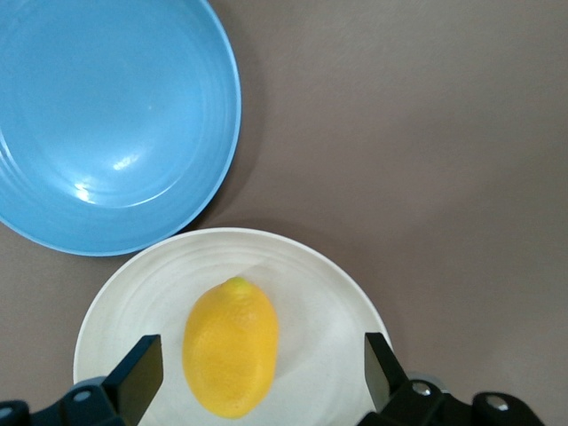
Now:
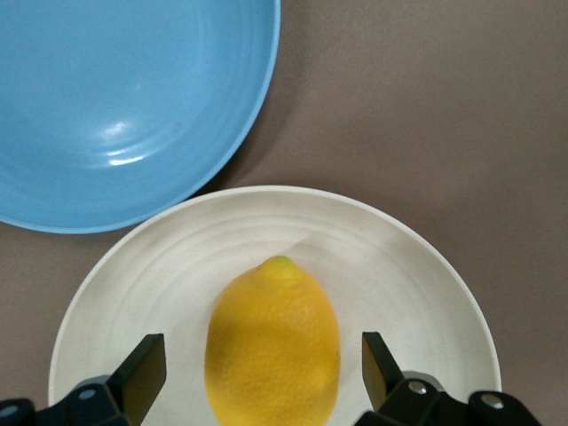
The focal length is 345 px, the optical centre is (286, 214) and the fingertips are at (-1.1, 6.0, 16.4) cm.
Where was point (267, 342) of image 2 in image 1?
[223, 339]
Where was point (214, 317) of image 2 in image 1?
[190, 319]
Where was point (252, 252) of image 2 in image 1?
[223, 271]
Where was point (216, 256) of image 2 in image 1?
[196, 273]
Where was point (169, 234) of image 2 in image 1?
[162, 257]
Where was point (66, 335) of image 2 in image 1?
[86, 328]
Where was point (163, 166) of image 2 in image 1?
[159, 208]
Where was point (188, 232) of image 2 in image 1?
[176, 256]
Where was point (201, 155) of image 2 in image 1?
[185, 202]
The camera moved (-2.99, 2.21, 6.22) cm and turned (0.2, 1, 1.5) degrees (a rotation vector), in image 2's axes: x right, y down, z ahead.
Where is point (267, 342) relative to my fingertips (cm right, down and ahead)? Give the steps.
In image 1: (223, 339)
Lens distortion: small
Without the rotation = (223, 339) rotated by (-0.2, -1, -1.5) degrees = (220, 342)
Disparity in x = 220 - 267 = -47 px
Pixels from centre = 220 - 286 = -66 px
Depth = (focal length * move right - pixels from centre * move ahead) / disparity = (345 * (-2.99) - (-66) * 6.22) / (-47) = (-1031.55 - (-410.52)) / (-47) = -621.03 / (-47) = 13.2 cm
Right of the camera = (x - centre x) * depth / focal length = (267 - 286) * 13.2 / 345 = -0.7 cm
Down from the camera = (y - centre y) * depth / focal length = (342 - 214) * 13.2 / 345 = 4.9 cm
From the fingertips = (right, down, depth) - fingertips = (-0.7, 4.9, 13.2) - (-1.1, 6.0, 16.4) = (0.4, -1.1, -3.2) cm
Would closing now pinch that exact spot? maybe
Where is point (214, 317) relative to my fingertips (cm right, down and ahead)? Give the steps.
In image 1: (190, 319)
Lens distortion: small
Without the rotation = (190, 319) rotated by (-0.2, -1, -1.5) degrees = (186, 323)
Disparity in x = 186 - 214 = -28 px
Pixels from centre = 186 - 286 = -100 px
Depth = (focal length * move right - pixels from centre * move ahead) / disparity = (345 * (-2.99) - (-100) * 6.22) / (-28) = (-1031.55 - (-622)) / (-28) = -409.55 / (-28) = 14.6 cm
Right of the camera = (x - centre x) * depth / focal length = (214 - 286) * 14.6 / 345 = -3.0 cm
Down from the camera = (y - centre y) * depth / focal length = (317 - 214) * 14.6 / 345 = 4.4 cm
From the fingertips = (right, down, depth) - fingertips = (-3.0, 4.4, 14.6) - (-1.1, 6.0, 16.4) = (-1.9, -1.6, -1.8) cm
Would closing now pinch that exact spot? no
